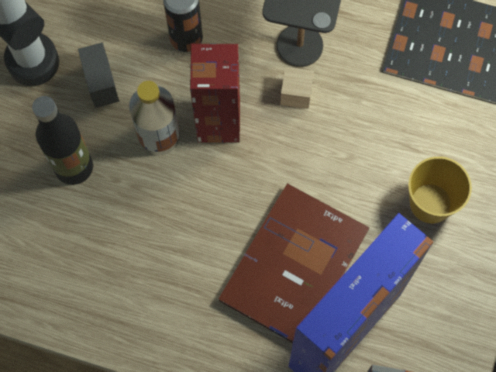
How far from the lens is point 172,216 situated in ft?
4.969

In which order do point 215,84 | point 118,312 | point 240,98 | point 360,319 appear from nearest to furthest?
point 360,319 → point 215,84 → point 118,312 → point 240,98

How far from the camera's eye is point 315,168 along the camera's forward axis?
1.538m

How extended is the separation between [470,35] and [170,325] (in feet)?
2.153

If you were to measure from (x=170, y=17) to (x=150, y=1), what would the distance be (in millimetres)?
145

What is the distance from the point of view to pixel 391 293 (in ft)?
4.032

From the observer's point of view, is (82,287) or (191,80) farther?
(82,287)

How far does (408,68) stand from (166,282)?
50.4 cm

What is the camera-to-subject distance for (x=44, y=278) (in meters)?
1.485

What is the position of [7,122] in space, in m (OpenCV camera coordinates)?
(-0.374, -0.099, 1.566)

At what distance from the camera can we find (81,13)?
64.04 inches

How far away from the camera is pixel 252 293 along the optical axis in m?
1.459

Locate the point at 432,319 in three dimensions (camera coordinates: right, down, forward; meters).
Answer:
(0.267, 0.194, 1.461)

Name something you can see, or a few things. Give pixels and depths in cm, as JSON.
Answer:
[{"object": "bottle", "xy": [61, 142], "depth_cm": 138.9}, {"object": "cup", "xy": [438, 189], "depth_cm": 152.1}]

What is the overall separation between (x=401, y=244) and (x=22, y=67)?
69.1cm

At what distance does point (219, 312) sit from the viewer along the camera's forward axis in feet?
4.812

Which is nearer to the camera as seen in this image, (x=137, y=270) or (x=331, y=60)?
(x=137, y=270)

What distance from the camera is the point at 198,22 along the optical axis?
1.537 m
